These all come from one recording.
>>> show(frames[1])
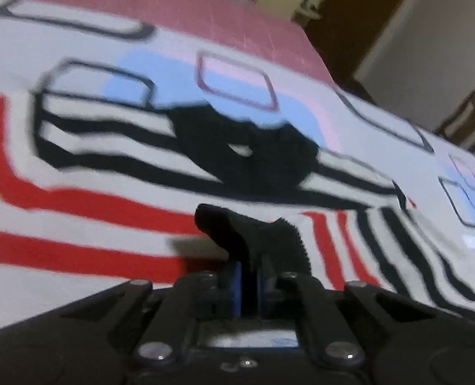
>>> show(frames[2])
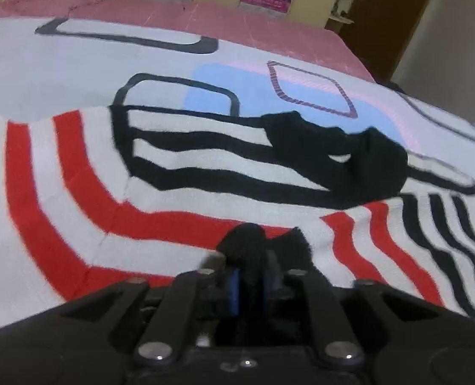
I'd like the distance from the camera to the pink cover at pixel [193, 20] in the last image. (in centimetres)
137 cm
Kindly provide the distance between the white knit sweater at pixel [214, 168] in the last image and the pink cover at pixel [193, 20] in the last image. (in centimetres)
143 cm
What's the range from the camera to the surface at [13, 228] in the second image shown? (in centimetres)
13 cm
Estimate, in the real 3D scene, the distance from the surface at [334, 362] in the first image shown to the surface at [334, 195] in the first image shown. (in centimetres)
26 cm
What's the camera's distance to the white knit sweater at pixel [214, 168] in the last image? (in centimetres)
21 cm
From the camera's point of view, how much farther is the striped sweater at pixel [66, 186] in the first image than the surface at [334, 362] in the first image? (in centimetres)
13 cm
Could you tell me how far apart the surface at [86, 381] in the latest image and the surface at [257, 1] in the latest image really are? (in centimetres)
257 cm
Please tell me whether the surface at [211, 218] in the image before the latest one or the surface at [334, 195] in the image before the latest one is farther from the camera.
the surface at [334, 195] in the image before the latest one
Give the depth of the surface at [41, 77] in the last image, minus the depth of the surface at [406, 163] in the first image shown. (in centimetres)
-21 cm
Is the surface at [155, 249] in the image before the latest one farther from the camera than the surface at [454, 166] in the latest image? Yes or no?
no
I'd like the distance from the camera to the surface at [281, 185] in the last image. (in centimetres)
22 cm
